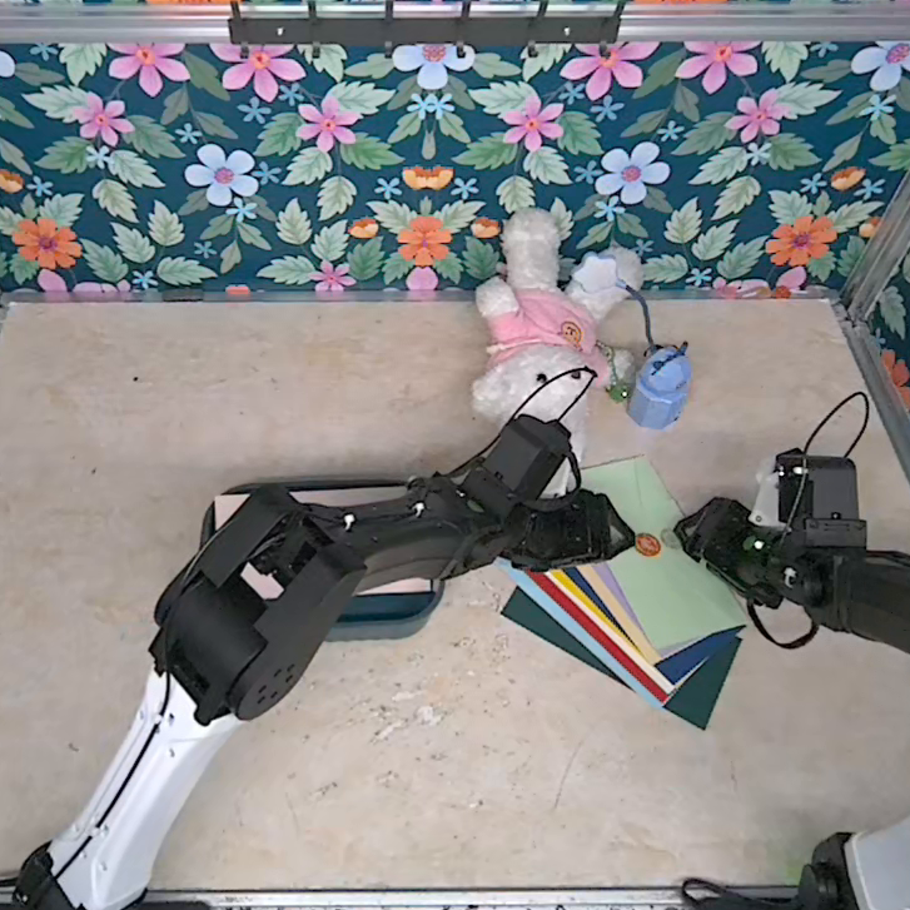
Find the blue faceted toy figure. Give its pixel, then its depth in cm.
(665, 373), 103.4 cm
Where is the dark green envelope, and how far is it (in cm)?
(696, 705), 88.7 cm
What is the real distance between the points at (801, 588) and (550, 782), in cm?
29.7
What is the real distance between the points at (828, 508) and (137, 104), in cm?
81.9
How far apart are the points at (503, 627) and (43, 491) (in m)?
0.539
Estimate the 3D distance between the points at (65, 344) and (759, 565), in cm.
85.3
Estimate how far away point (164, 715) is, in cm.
60.0
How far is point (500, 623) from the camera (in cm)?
93.7
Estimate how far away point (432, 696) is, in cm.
89.0
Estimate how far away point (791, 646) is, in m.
0.788
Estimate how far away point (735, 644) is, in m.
0.922
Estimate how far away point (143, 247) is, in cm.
119.9
